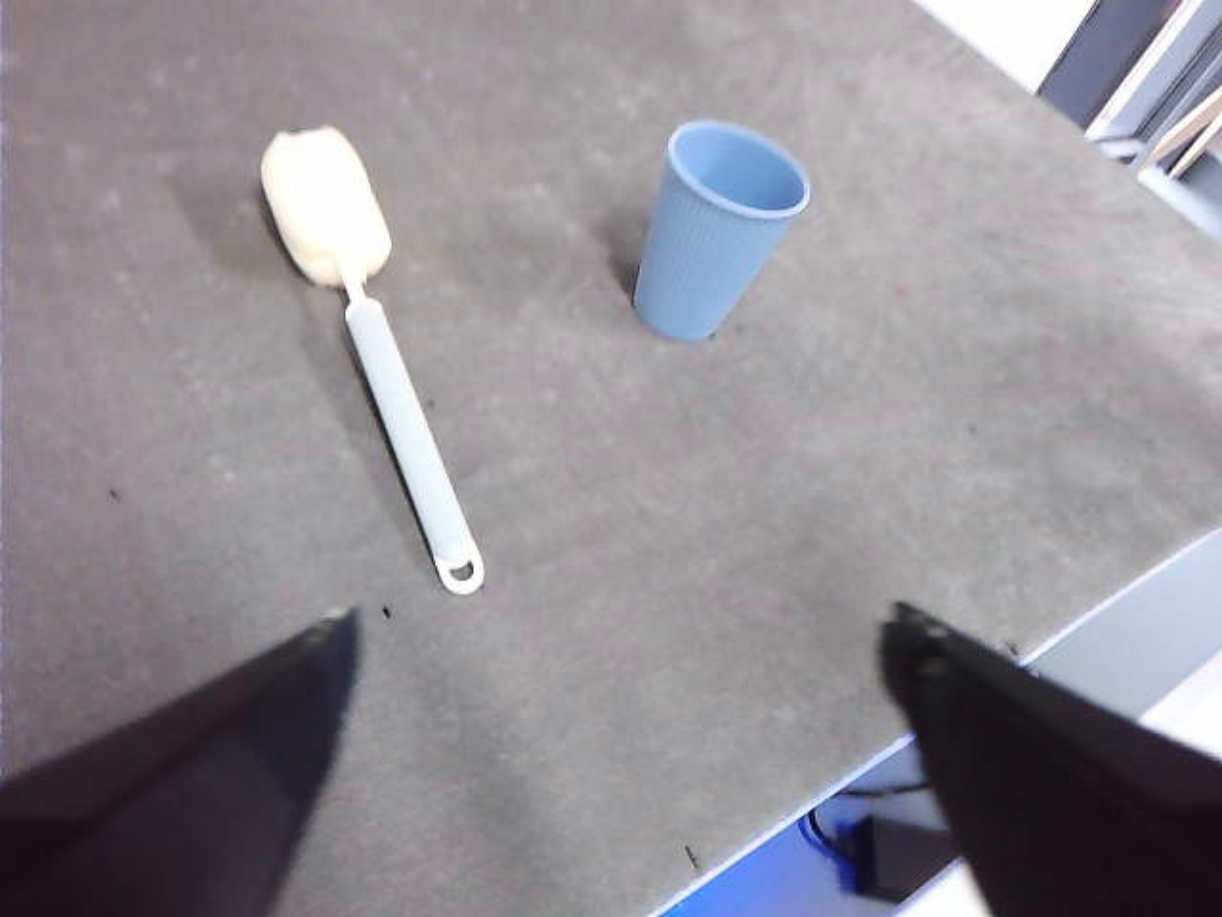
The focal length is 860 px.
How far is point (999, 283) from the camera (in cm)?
68.2
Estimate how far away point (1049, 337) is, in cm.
65.4
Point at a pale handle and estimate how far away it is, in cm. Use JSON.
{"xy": [405, 421], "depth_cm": 40.2}
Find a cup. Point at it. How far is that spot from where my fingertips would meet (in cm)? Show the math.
Where the fingertips would meet: pixel (624, 634), depth ~ 13.3 cm
Cup: pixel (690, 262), depth ~ 47.9 cm
Ahead = object depth - fingertip depth = 47.9 - 13.3 = 34.6 cm
Right of the fingertips ~ 3.6 cm
Down from the fingertips ~ -13.6 cm
Total distance = sqrt(ahead**2 + right**2 + down**2) = sqrt(34.6**2 + 3.6**2 + (-13.6)**2) = 37.4 cm
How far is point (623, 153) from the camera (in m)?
0.641
